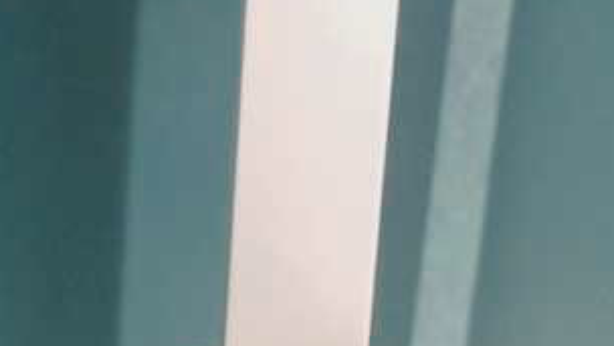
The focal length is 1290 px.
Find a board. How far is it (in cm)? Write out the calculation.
Pixel: (316, 154)
Edge pixels: (226, 303), (371, 312)
Span in the image = √((371 - 226)² + (312 - 303)²) = 145 px
Physical span ≈ 1.4 cm
Distance from the camera = focal length · physical span / span in the image = 1290 · 1.4 / 145 = 12.5 cm
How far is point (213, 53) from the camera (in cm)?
25.4
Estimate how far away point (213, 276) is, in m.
0.265
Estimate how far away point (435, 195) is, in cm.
26.5
